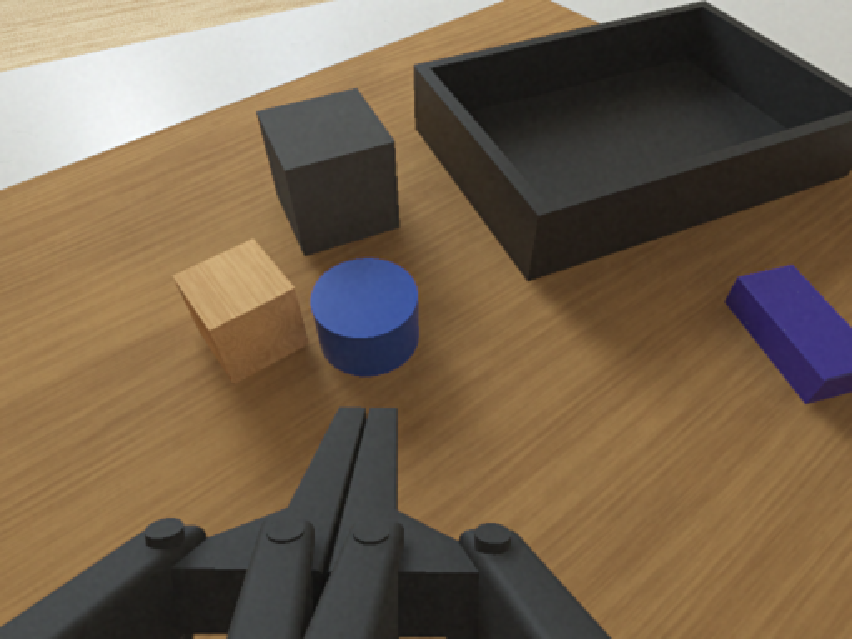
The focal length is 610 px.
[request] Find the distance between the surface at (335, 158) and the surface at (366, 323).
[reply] 3 inches
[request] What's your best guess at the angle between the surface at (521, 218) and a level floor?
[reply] 90 deg
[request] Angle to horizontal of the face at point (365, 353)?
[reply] 90 deg
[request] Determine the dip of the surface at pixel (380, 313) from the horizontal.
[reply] 0 deg
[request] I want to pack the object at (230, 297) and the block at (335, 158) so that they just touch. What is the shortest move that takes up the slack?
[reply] 1 inch
